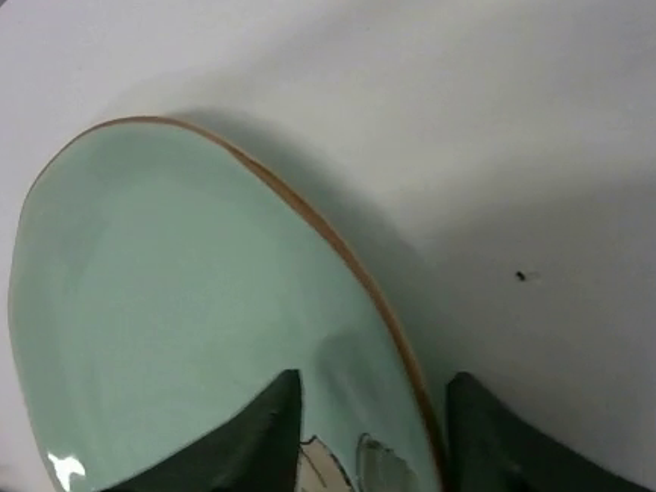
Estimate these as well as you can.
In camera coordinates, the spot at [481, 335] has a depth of 14.0 cm.
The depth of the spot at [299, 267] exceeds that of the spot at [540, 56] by 3.8 cm.
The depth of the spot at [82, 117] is 22.7 cm.
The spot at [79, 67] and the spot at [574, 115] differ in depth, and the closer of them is the spot at [574, 115].
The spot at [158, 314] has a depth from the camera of 20.0 cm.
